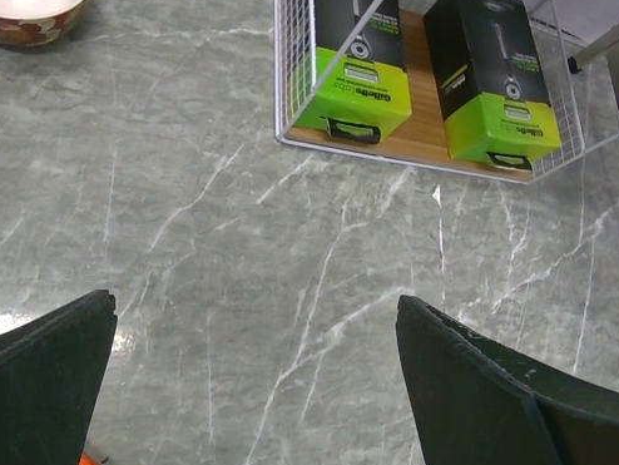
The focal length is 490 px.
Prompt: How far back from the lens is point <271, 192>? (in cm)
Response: 43.8 cm

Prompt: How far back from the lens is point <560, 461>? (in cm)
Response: 6.6 cm

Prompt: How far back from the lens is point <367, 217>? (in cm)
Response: 47.2 cm

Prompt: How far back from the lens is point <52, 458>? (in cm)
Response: 10.3 cm

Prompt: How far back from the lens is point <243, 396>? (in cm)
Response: 37.2 cm

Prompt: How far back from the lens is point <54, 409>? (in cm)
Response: 10.4 cm

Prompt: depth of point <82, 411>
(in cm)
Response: 11.9 cm

